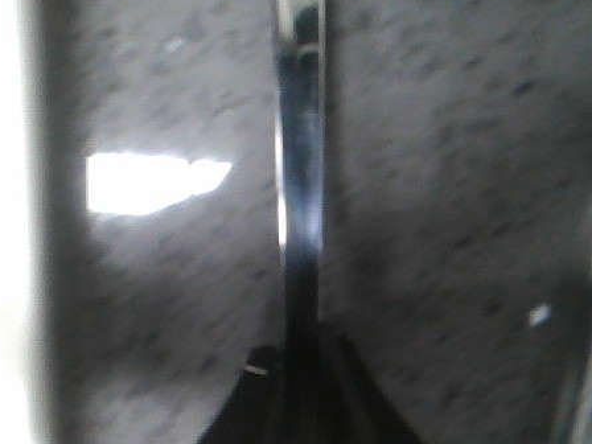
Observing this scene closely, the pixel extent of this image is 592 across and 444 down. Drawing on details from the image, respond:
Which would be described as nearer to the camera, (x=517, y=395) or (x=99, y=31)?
(x=99, y=31)

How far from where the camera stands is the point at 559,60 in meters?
0.110

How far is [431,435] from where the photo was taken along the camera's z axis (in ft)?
0.272

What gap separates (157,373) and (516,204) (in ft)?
0.242

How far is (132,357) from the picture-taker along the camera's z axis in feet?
0.407

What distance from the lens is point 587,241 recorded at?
0.119 meters

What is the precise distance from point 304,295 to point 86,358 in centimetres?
4.4

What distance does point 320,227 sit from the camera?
116 millimetres

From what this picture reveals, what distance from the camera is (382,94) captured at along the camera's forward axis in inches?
4.37

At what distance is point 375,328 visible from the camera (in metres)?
0.123

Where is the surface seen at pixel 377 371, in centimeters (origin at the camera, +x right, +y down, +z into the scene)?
(1.3, 2.3, 10.1)

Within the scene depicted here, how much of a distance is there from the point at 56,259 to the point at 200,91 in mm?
40

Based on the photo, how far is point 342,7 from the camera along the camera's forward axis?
0.351 feet

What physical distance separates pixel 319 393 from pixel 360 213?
34 millimetres

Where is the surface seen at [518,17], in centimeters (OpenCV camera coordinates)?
(3.7, -3.4, 10.8)

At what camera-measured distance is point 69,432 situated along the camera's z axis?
0.422 ft

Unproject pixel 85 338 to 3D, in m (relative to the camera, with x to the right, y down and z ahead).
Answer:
(-0.040, 0.022, 0.123)

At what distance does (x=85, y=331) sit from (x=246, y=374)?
38 mm

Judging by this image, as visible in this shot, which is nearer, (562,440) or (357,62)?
(357,62)
